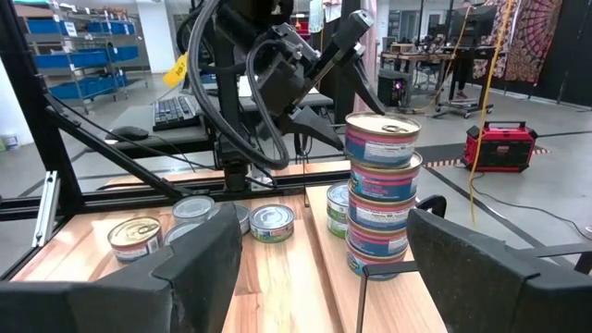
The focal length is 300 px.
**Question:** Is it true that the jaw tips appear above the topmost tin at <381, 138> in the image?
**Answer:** no

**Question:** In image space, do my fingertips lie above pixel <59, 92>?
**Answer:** no

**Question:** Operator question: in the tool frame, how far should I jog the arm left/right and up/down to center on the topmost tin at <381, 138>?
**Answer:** right by 0.075 metres, then down by 0.027 metres

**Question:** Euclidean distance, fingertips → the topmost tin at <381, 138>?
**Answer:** 0.226 metres

